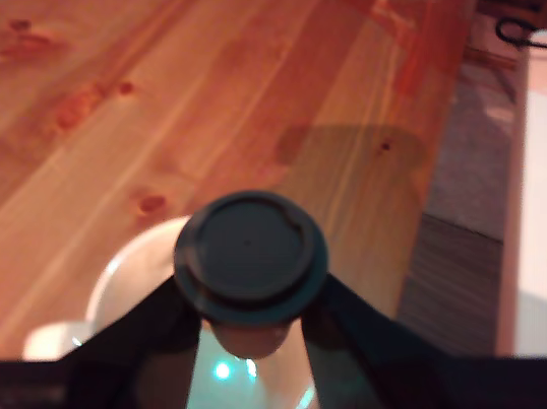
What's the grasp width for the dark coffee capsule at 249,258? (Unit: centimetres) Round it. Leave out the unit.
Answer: 3
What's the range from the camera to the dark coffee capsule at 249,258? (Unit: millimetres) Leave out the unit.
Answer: 102
